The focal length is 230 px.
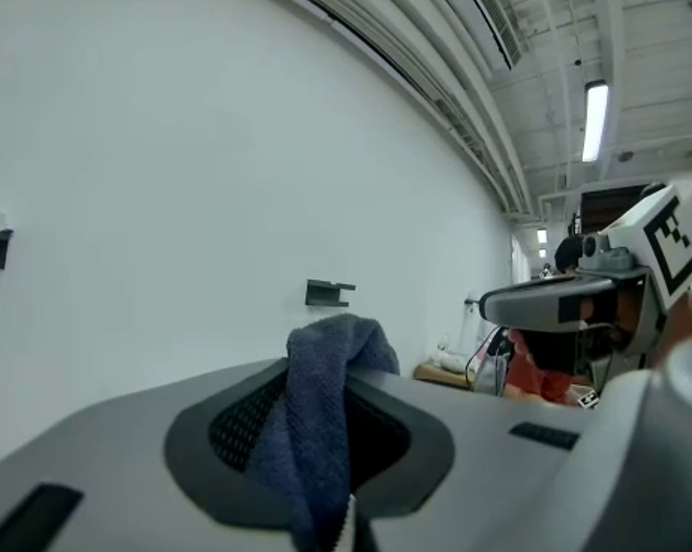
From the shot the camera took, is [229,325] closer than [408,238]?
Yes

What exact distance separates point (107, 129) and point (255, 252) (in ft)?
1.930

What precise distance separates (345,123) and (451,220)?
126.7 centimetres

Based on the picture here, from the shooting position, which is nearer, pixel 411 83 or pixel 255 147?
pixel 255 147

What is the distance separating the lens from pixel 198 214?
0.546 meters

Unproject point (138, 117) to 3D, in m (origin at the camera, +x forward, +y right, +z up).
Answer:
(0.377, -0.573, 0.447)

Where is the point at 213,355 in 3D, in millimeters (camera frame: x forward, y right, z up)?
(595, -388, -251)

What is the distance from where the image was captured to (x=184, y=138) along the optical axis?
488 millimetres

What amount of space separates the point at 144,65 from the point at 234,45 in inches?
14.54

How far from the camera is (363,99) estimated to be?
105.5 cm

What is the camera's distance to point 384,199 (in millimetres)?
1157

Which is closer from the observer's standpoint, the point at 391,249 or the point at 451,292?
the point at 391,249

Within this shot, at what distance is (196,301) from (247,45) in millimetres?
1008

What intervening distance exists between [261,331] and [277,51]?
116.1 centimetres

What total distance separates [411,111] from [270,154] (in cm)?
132.5

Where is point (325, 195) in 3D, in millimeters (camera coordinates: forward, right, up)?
(880, -77, 329)

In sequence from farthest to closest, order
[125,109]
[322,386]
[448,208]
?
1. [448,208]
2. [125,109]
3. [322,386]

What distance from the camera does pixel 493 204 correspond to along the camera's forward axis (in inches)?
123.55

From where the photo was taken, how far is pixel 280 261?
0.750 m

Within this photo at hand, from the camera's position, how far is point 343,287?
0.833 m

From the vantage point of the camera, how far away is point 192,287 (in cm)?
54.7

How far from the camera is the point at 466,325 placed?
2.147m

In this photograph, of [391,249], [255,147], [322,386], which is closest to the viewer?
[322,386]
